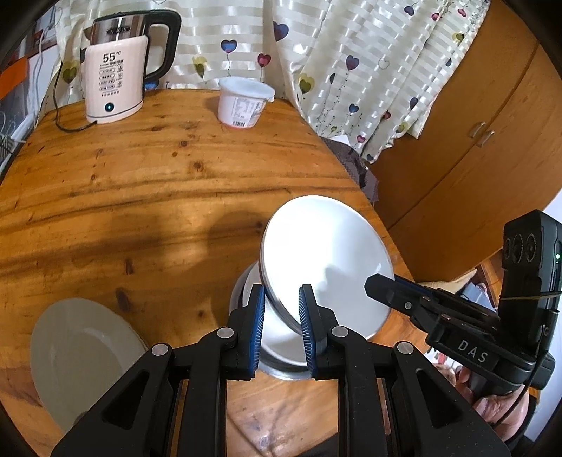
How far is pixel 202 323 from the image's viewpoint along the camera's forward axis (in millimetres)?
196

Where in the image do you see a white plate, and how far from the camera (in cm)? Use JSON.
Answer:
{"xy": [326, 257], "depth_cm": 18.3}

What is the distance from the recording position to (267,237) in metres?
0.140

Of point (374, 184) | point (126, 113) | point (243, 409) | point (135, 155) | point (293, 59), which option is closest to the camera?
point (243, 409)

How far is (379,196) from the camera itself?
1.044 metres

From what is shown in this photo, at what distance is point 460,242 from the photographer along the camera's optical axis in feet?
2.284

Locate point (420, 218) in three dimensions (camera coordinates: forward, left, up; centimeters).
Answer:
(86.0, -66.8, 8.0)

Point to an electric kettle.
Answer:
[115,81]

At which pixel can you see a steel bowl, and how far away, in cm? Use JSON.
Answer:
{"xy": [281, 365], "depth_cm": 16.6}

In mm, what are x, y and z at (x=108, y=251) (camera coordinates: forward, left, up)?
(190, 196, -18)

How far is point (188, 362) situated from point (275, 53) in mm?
702

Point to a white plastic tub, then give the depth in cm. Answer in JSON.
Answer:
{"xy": [244, 102], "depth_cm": 35.0}

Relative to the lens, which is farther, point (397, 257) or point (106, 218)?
point (397, 257)

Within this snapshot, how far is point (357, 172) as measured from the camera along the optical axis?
31.06 inches

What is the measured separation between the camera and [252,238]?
0.899 feet

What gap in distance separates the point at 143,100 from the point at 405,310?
586mm

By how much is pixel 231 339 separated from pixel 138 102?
1.649 feet

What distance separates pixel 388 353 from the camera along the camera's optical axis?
6.6cm

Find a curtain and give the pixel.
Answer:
[350, 52]

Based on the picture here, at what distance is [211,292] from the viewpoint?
0.218 m

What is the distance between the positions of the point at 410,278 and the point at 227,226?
334 millimetres

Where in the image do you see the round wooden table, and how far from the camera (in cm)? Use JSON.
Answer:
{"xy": [139, 182], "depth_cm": 25.3}

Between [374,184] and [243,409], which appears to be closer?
[243,409]
